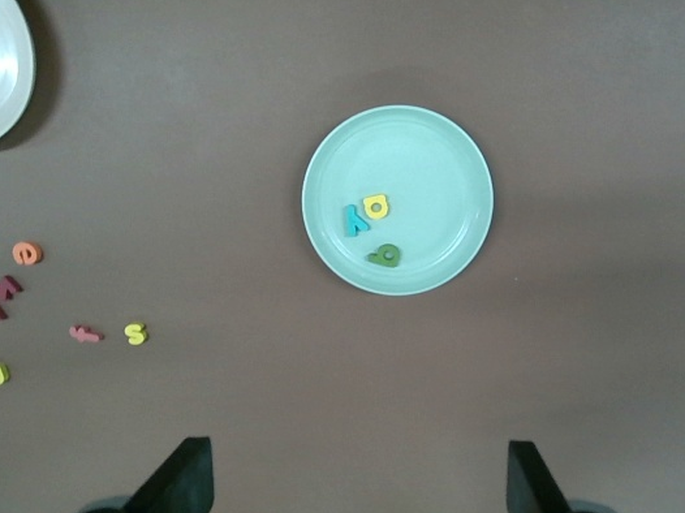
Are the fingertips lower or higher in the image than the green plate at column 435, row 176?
Lower.
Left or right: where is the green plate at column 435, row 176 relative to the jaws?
Right.
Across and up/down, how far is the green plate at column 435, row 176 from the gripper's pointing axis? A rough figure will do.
2 in to the right and 4 in up.
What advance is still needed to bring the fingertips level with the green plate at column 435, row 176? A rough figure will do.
Approximately 15 in.
